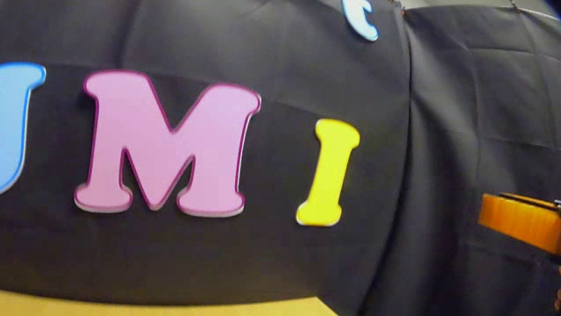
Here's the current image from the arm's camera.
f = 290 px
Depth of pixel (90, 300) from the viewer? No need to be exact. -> That's 50 centimetres.
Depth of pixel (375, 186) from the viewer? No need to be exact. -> That's 81 centimetres.
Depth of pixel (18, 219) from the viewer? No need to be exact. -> That's 39 centimetres.
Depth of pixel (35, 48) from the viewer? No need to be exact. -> That's 38 centimetres.
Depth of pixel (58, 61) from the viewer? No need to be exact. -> That's 41 centimetres.
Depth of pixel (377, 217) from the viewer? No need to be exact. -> That's 83 centimetres.
